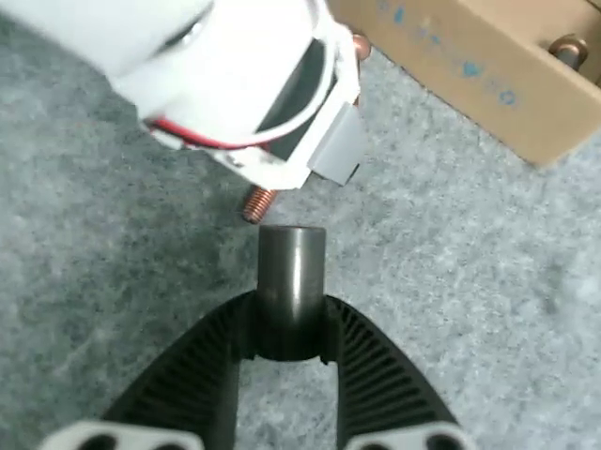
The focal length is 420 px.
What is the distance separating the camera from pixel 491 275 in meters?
0.187

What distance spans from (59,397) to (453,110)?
0.213 m

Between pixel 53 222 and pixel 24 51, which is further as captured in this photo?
pixel 24 51

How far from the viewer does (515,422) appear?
0.164 m

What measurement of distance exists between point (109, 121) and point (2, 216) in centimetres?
5.6

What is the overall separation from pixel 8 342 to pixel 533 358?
19.9 centimetres

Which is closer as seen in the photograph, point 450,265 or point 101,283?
point 101,283

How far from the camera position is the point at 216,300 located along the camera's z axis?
0.163 m

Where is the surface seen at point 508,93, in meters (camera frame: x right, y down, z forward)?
(0.090, -0.061, 0.197)

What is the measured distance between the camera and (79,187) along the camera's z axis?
17.2cm

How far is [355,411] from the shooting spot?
0.273 feet

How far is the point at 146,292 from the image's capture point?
16.0cm

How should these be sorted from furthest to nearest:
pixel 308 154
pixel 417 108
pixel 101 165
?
pixel 417 108
pixel 101 165
pixel 308 154

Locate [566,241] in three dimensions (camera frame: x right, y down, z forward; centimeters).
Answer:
(12.0, 0.8, 20.1)

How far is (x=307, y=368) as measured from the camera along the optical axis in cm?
16.0

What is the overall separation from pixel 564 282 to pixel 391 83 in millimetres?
127

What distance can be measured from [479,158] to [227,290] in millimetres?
138

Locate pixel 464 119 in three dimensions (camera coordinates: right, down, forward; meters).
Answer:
(0.079, -0.055, 0.220)

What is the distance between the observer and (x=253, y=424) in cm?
15.0

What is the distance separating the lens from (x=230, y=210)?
17.9 centimetres

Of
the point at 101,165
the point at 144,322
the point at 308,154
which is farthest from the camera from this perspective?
the point at 101,165

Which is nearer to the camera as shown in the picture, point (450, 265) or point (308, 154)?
point (308, 154)

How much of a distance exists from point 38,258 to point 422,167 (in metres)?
0.166
